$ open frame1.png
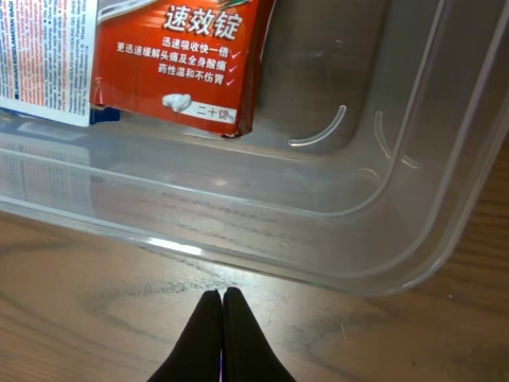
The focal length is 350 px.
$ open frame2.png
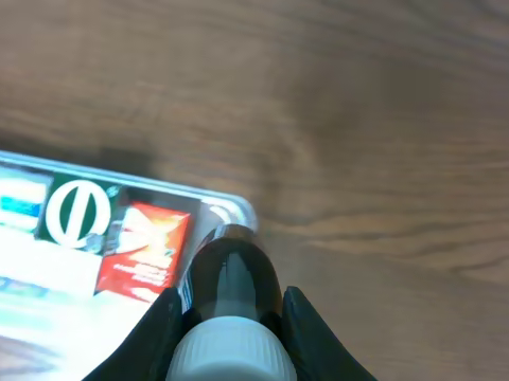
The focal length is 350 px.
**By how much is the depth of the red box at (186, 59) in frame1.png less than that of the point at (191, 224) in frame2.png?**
21.1 centimeters

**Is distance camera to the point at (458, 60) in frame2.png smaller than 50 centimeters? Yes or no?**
Yes

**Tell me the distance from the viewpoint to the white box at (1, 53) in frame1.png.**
About 15.4 centimeters

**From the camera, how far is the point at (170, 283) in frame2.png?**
About 30.3 centimeters

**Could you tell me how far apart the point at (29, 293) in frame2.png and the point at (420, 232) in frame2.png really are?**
About 38.7 centimeters

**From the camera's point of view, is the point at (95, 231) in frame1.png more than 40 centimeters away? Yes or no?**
No

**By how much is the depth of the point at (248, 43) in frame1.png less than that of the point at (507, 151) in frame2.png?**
22.7 centimeters

